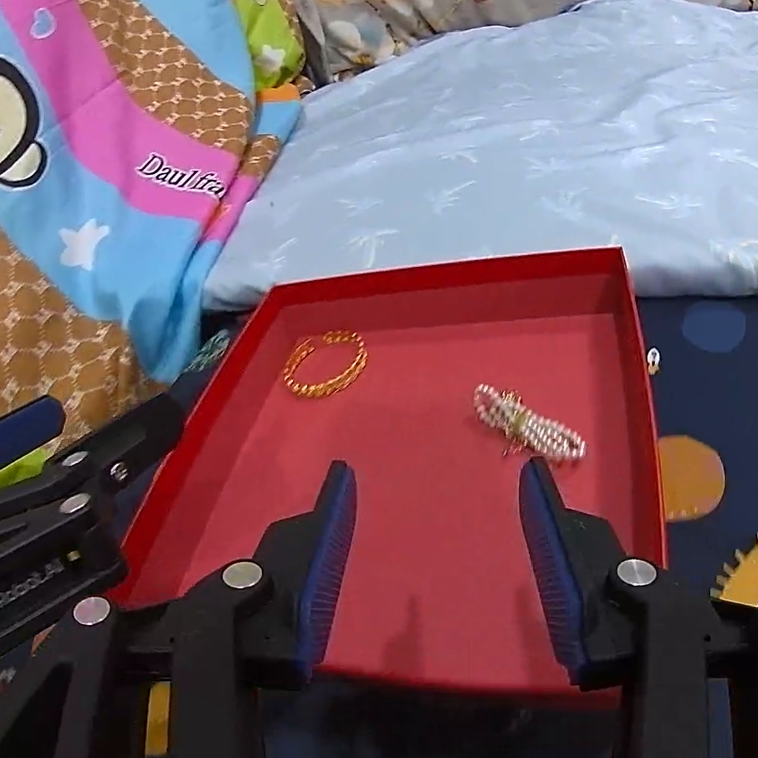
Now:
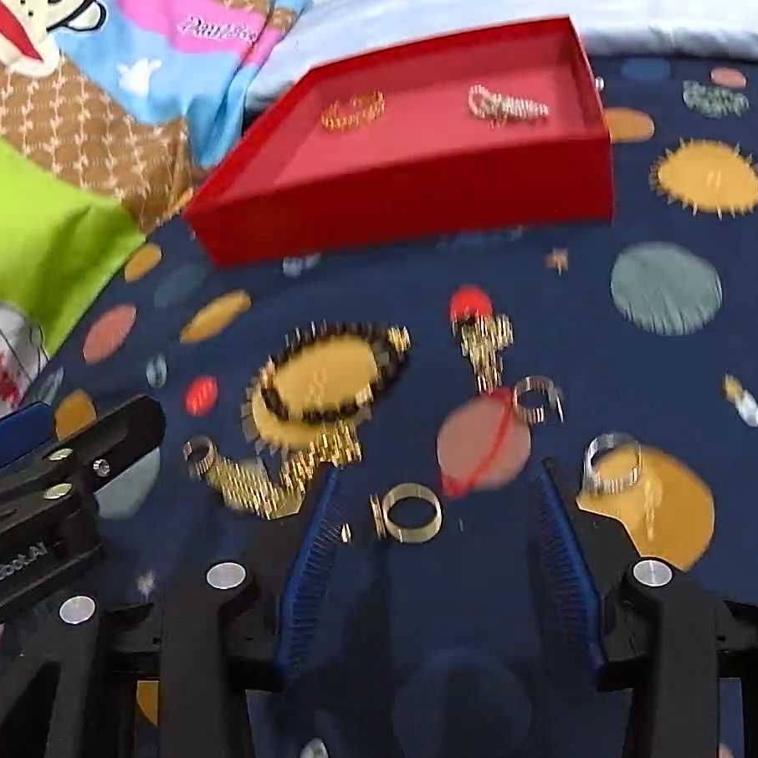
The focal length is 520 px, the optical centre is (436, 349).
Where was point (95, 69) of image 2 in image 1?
[30, 240]
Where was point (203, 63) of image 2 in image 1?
[159, 231]
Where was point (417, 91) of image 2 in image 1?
[409, 338]
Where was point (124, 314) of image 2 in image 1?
hidden
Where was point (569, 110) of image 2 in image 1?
[611, 429]
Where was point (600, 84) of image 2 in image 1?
[653, 362]
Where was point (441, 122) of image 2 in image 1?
[436, 425]
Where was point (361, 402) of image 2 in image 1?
out of view
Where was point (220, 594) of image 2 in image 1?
on the gripper
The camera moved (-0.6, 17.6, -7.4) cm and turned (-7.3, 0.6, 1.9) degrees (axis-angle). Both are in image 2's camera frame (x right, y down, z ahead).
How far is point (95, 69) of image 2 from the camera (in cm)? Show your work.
Match in image 1: (30, 240)
Lens distortion: too large to triangulate
Estimated depth ≈ 42.0 cm
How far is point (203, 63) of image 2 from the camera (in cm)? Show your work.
Match in image 1: (159, 231)
Lens distortion: too large to triangulate
Estimated depth ≈ 48.7 cm
